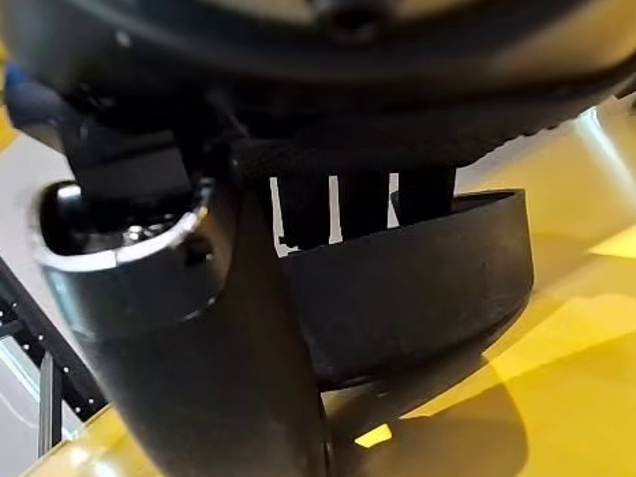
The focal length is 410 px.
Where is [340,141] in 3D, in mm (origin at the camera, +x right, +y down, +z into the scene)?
(3, -15, 64)

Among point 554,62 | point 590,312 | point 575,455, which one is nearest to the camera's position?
point 554,62

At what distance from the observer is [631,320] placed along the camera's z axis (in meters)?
0.101

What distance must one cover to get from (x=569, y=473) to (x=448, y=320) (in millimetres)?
37

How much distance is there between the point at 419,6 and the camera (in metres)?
0.048

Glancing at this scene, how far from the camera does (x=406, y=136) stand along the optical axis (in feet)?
0.208

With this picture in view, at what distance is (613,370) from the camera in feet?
0.296

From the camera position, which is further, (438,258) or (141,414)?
(438,258)

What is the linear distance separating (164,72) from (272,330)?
0.037 meters

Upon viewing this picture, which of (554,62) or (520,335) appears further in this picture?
(520,335)

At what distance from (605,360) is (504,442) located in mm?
32

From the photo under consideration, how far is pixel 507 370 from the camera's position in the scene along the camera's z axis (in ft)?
0.346

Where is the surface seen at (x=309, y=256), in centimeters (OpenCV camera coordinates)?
(-0.2, 0.4, 8.5)

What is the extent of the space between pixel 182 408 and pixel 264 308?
2.0 cm

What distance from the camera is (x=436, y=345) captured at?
93 millimetres

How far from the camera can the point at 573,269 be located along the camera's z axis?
13.2cm

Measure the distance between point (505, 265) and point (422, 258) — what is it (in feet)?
0.074

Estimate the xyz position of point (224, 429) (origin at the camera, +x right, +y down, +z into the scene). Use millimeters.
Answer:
(-15, 31, 63)

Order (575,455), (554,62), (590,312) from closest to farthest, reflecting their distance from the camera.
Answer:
(554,62) < (575,455) < (590,312)

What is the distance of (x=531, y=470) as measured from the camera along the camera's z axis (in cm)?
7.8

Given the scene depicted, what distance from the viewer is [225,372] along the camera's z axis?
6.0cm
